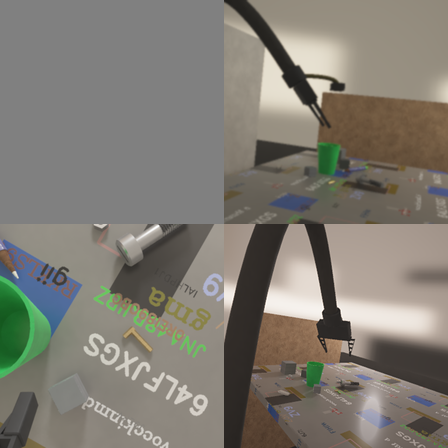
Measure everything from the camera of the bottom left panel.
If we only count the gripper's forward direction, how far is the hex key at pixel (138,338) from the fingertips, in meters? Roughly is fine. 0.14 meters.
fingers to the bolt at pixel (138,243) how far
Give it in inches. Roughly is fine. 7 inches.
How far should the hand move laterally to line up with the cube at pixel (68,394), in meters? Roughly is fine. Left: 0.06 meters.
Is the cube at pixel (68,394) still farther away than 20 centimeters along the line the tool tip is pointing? No.
